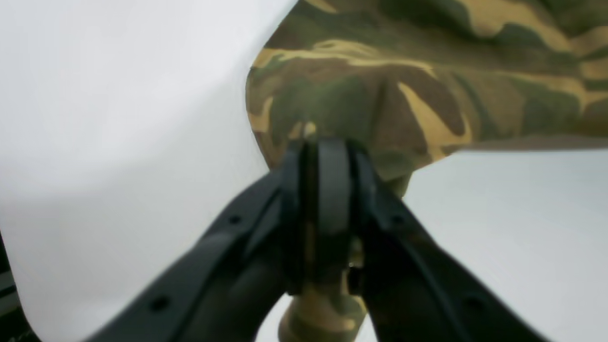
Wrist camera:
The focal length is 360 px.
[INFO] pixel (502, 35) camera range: 0.175 m
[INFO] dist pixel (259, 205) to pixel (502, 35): 0.156 m
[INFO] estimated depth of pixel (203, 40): 0.224 m
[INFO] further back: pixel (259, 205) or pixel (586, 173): pixel (586, 173)
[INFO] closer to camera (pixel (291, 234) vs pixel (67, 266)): pixel (291, 234)
